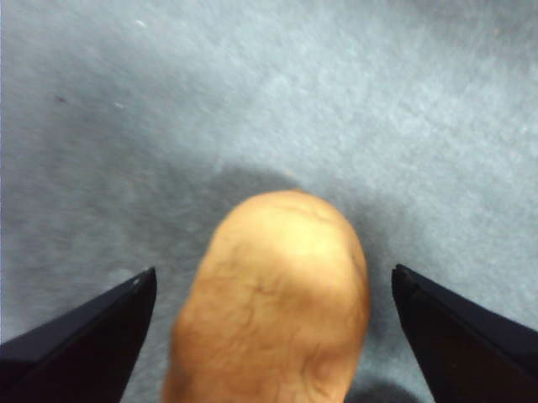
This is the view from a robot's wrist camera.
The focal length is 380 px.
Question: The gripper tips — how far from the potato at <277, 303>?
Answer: Roughly 2.1 centimeters

